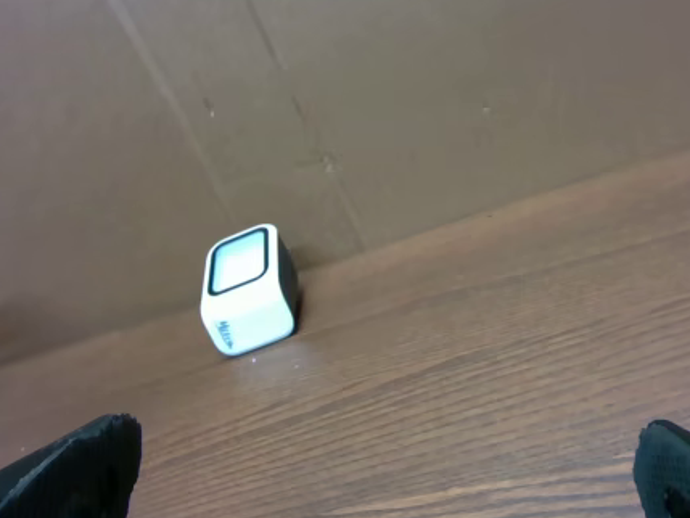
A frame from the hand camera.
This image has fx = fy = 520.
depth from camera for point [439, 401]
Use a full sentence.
The z-distance from the camera to point [439, 401] is 367 mm.
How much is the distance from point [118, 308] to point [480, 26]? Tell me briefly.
Straight-line distance, point [118, 308] to point [480, 26]: 625 mm.
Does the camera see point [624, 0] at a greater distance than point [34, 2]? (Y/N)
N.
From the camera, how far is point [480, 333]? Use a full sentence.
Point [480, 333] lies at roughly 414 mm from the camera.
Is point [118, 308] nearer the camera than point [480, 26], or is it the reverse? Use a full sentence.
Of point [118, 308] and point [480, 26], the shallower in depth is point [480, 26].
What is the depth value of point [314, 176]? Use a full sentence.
The camera is separated from point [314, 176] by 627 mm.
